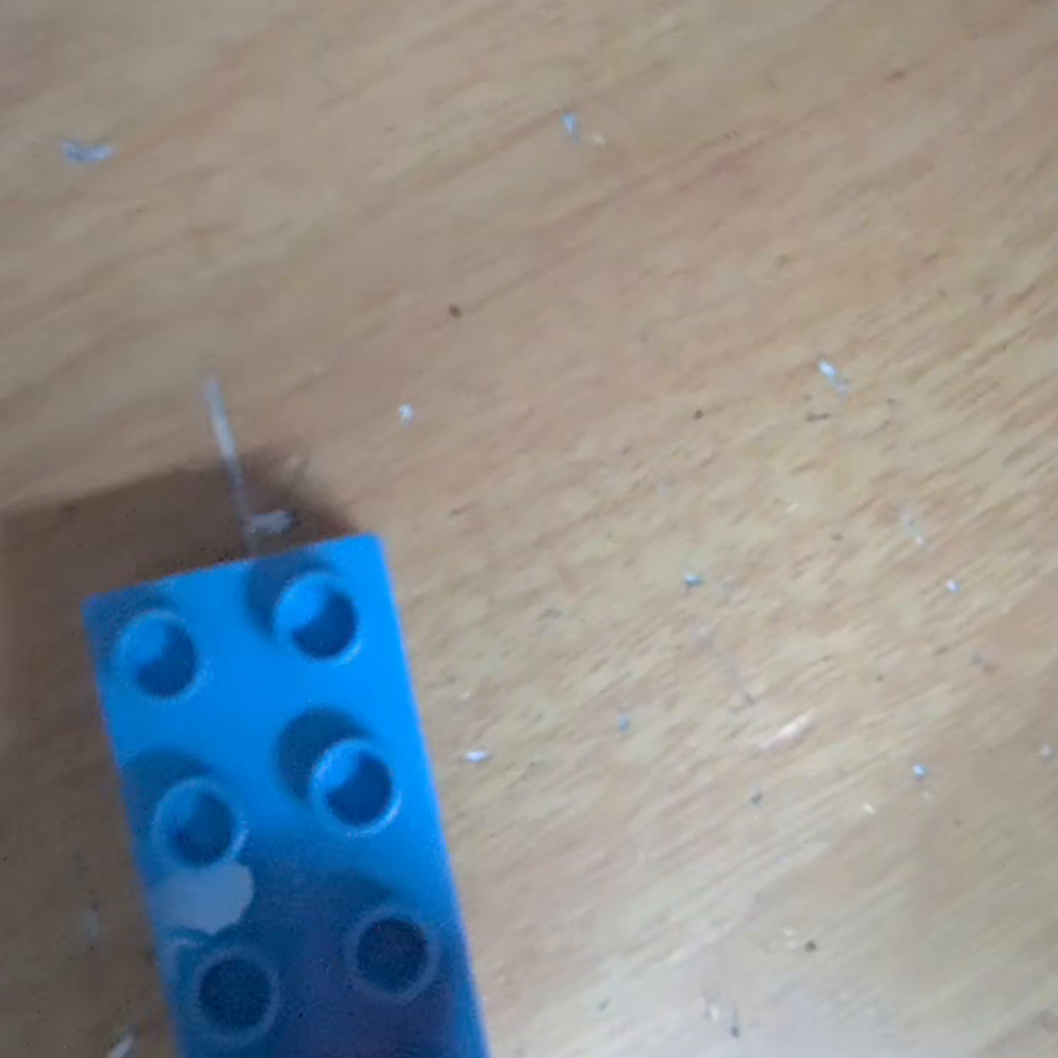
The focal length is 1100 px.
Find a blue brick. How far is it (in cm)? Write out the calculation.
Pixel: (251, 661)
Edge pixels: (149, 912), (445, 848)
Size in the image = sqrt((445 - 149)**2 + (912 - 848)**2) = 303 px
Physical size ~ 3.0 cm
Distance = focal length * physical size / size in the image = 1100 * 3.0 / 303 = 10.9 cm
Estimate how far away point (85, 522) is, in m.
0.129
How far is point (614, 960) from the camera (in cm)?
13.6
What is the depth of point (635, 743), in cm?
13.6
